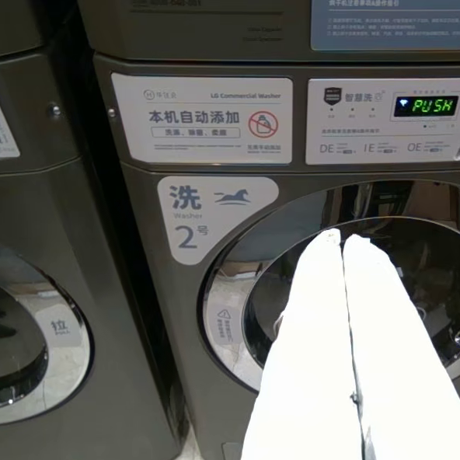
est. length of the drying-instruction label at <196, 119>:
18.9 cm
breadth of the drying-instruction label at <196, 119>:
9.8 cm
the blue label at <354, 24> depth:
49.0 cm
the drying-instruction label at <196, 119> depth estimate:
55.8 cm
